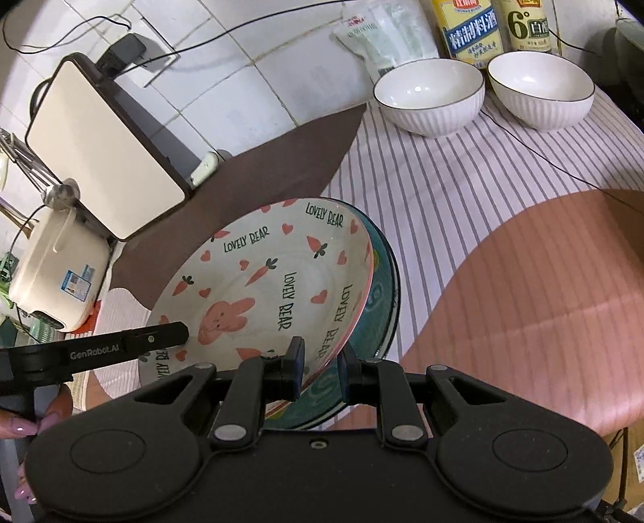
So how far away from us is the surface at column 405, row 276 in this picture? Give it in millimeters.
239mm.
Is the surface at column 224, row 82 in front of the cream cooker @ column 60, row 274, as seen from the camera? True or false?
True.
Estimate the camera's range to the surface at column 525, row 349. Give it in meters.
0.166m.
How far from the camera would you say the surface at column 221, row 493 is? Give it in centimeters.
4.0cm.
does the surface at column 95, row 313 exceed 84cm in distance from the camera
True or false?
False.
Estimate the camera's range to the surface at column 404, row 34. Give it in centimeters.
28.0cm.
